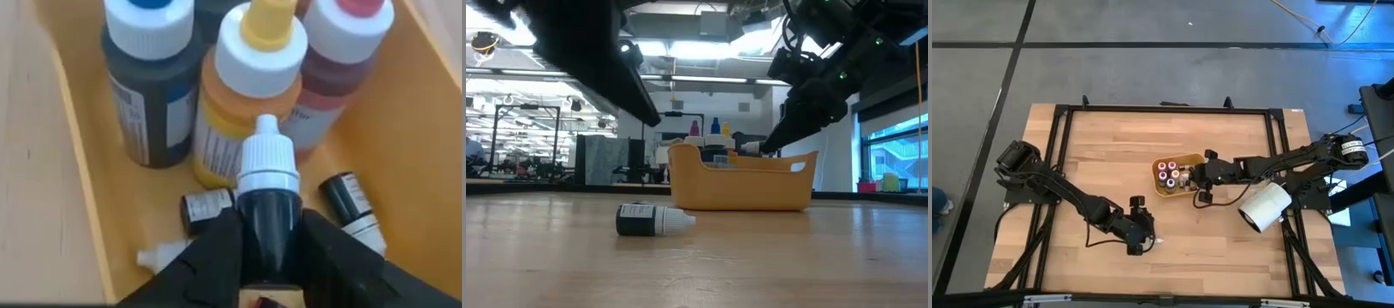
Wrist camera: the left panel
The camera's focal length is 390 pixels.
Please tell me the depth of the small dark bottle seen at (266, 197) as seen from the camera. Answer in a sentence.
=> Measured from the camera, the small dark bottle seen at (266, 197) is 9.5 cm away.
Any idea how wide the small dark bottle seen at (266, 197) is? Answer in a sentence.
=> The width across the small dark bottle seen at (266, 197) works out to 1.7 cm.
